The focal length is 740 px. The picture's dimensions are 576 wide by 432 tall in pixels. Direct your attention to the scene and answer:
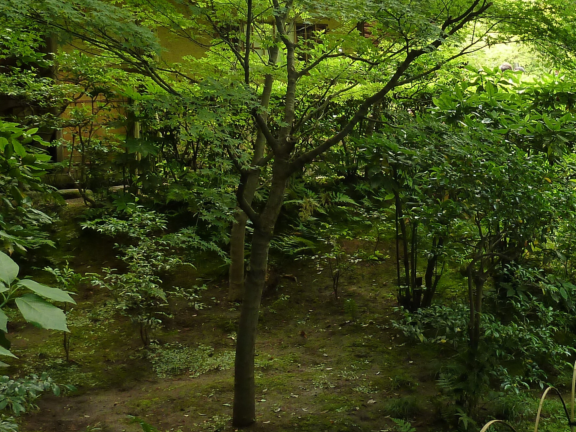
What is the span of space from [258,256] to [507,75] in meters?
4.60

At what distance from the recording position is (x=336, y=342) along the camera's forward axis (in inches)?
339

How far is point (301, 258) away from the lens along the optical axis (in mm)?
10604

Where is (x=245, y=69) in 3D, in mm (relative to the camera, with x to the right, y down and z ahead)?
(-323, -1201, 6244)

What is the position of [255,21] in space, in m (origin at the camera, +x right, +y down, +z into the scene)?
(-0.27, -1.80, 7.03)

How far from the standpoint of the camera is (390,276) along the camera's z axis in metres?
10.2

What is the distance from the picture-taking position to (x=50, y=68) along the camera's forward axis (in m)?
11.3

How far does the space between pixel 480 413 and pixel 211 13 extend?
418 centimetres

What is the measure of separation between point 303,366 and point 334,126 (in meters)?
2.55

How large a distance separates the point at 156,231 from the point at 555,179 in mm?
6111

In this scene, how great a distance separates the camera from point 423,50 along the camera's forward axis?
5.58 metres

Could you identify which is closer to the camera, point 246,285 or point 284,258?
point 246,285

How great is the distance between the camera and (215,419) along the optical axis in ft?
21.7

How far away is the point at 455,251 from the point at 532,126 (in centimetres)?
164

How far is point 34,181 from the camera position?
3.76 m

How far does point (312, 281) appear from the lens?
10.2 metres

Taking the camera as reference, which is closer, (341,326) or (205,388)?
(205,388)

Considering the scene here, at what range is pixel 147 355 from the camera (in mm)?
8398

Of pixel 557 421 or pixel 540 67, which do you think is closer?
pixel 557 421

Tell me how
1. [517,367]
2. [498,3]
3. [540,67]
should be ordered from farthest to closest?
[540,67]
[517,367]
[498,3]

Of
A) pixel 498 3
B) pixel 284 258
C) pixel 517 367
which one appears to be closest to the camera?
pixel 498 3

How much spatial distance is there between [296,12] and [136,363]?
427 centimetres

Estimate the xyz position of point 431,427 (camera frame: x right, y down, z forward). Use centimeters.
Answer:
(125, 183, 635)
